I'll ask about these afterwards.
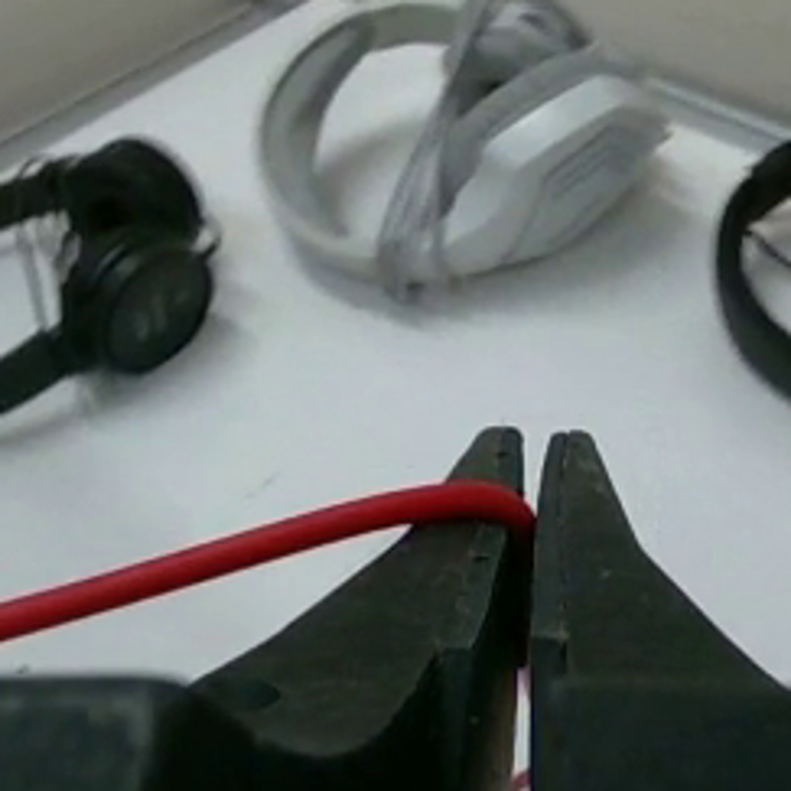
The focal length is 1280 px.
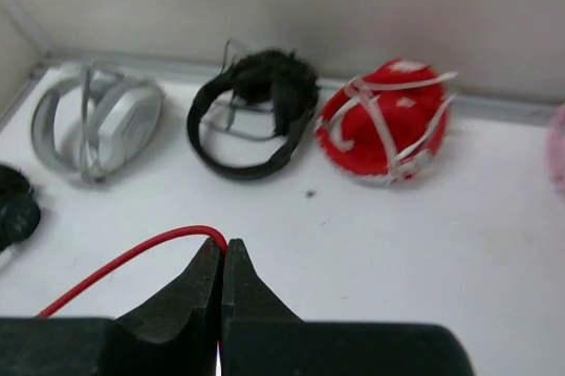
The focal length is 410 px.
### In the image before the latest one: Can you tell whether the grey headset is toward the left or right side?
right

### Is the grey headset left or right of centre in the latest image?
left

